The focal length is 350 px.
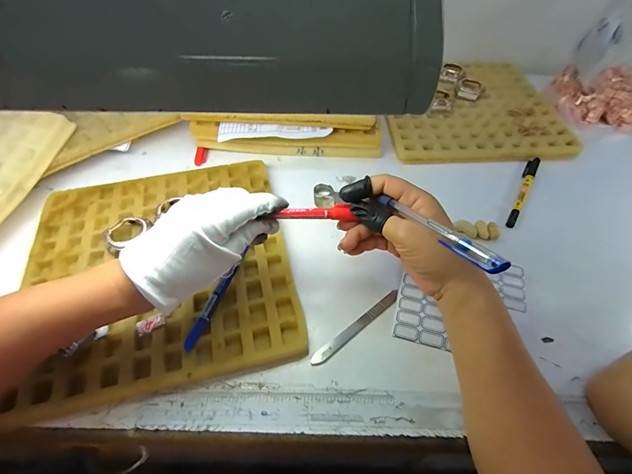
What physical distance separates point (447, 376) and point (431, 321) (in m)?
0.050

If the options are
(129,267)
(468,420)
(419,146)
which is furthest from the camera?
(419,146)

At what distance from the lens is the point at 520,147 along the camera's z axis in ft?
1.605

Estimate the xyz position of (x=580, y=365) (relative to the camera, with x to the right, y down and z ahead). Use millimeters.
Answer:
(237, 115, 312)

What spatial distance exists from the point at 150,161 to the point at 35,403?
0.327 meters

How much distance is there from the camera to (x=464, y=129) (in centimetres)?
50.9

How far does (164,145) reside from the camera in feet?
1.655

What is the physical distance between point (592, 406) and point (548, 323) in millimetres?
79

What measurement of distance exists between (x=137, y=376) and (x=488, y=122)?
0.548 meters

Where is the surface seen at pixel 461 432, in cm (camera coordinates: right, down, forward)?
(11.7, 15.7, 28.0)

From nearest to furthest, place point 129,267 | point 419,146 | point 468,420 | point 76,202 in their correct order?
point 129,267 → point 468,420 → point 76,202 → point 419,146

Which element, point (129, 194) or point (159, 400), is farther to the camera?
point (129, 194)

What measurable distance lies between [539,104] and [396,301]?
435mm

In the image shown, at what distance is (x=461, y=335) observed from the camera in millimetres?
279

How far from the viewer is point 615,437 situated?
274 mm

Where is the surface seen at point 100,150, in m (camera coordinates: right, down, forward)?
(-0.278, -0.112, 0.450)

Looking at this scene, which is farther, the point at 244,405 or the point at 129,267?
the point at 244,405

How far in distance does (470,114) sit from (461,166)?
0.375 feet

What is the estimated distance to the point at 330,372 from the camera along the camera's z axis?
0.311m

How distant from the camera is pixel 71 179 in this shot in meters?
0.450

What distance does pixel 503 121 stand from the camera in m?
0.522

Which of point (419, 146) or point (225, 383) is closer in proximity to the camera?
point (225, 383)

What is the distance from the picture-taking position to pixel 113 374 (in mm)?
297
